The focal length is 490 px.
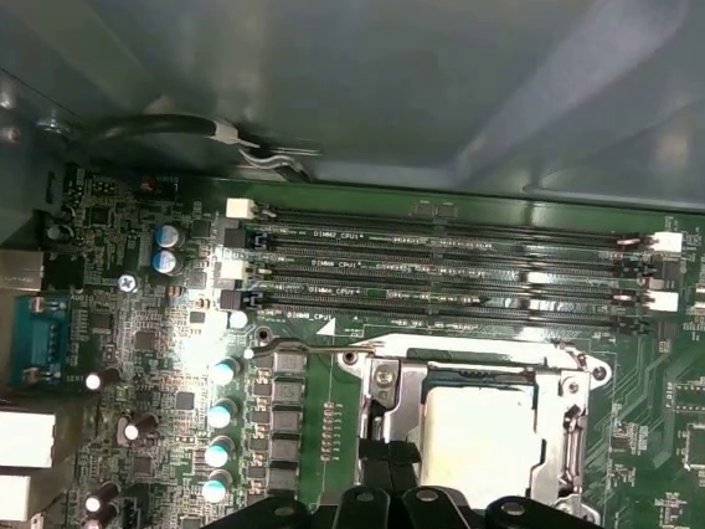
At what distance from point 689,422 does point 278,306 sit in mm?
164

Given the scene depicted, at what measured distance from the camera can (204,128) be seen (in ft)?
0.430

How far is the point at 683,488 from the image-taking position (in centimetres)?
18.5

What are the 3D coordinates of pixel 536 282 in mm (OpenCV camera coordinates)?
(69, 7, 182)

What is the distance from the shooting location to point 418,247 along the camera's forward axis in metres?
0.182

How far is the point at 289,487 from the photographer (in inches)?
6.85

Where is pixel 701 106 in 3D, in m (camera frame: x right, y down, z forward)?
(0.065, -0.029, 0.090)

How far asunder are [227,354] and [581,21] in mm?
151

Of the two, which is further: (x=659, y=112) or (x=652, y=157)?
(x=652, y=157)

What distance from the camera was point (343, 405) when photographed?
0.594 ft

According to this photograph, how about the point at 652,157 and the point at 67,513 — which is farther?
the point at 67,513

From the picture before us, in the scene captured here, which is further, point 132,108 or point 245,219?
point 245,219

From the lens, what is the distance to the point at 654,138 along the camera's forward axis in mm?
110

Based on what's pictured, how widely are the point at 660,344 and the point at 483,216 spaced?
0.085 metres

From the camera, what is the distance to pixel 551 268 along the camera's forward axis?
18.3 centimetres

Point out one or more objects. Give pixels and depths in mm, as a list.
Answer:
- case wall (335, 70): 97 mm
- cpu (477, 435): 174 mm

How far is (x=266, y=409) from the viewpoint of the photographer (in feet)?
0.591

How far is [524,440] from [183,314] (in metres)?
0.132
